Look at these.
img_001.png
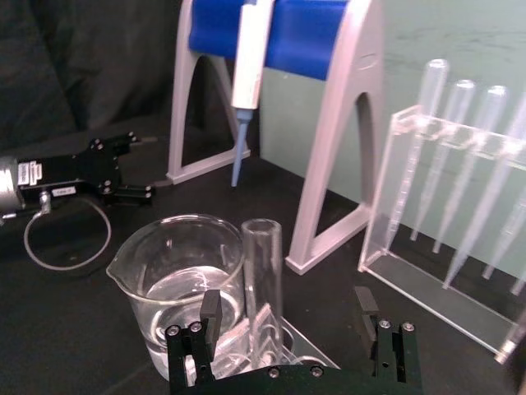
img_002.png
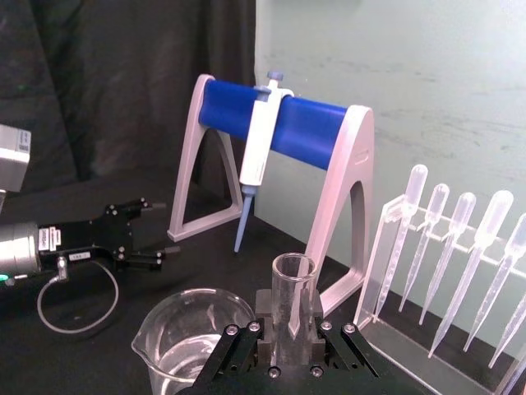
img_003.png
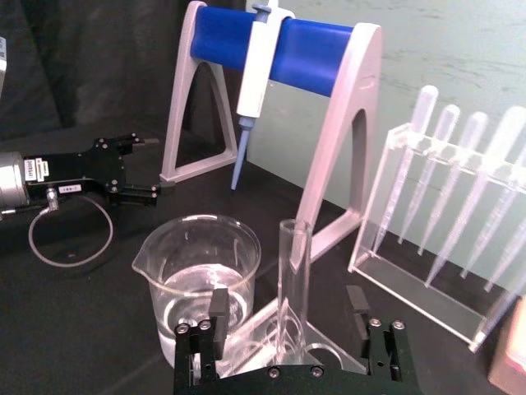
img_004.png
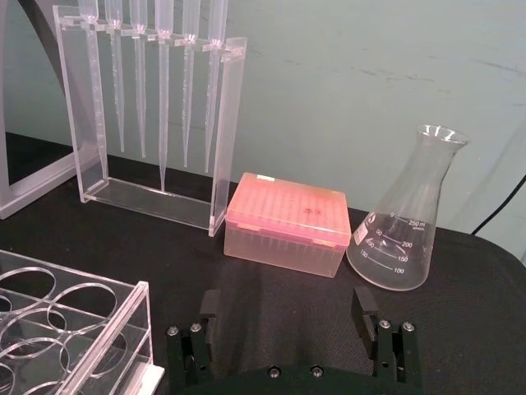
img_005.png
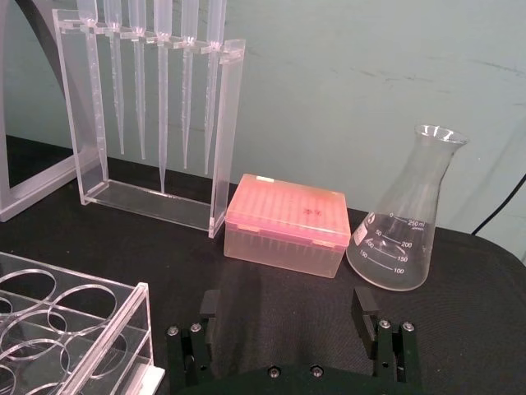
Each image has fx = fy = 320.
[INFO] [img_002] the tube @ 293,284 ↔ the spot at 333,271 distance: 16.5 inches.
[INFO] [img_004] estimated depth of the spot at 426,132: 10.7 inches.
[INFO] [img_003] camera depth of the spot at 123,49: 28.9 inches.
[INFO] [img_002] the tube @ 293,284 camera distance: 5.3 inches.
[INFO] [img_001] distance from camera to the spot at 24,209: 13.3 inches.
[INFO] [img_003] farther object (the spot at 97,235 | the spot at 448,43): The spot at 448,43.
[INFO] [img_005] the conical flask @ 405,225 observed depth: 11.5 inches.
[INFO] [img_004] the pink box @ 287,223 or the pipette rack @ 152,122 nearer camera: The pink box.
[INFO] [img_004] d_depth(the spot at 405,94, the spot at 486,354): 14.0 inches.
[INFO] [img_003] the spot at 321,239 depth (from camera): 17.5 inches.
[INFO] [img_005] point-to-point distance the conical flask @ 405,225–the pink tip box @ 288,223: 4.1 inches.
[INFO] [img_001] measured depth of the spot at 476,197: 25.6 inches.
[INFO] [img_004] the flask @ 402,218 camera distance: 11.5 inches.
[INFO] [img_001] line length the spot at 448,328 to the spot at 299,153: 27.6 inches.
